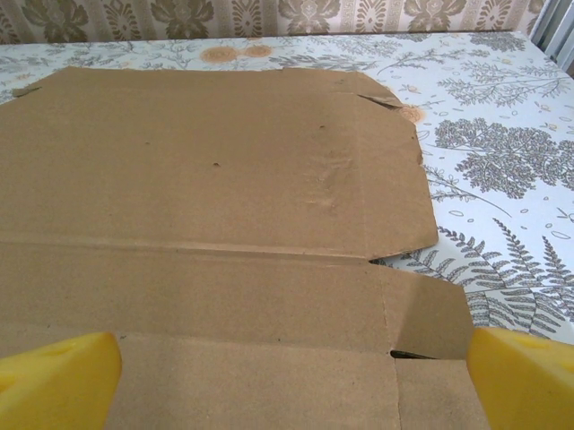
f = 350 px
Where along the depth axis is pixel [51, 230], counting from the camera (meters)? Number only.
0.205
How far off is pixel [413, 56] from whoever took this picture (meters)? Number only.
0.362
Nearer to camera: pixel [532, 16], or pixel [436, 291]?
pixel [436, 291]
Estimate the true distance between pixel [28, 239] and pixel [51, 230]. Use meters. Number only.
0.013
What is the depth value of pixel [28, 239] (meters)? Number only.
0.201
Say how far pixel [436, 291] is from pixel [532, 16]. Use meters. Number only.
0.409
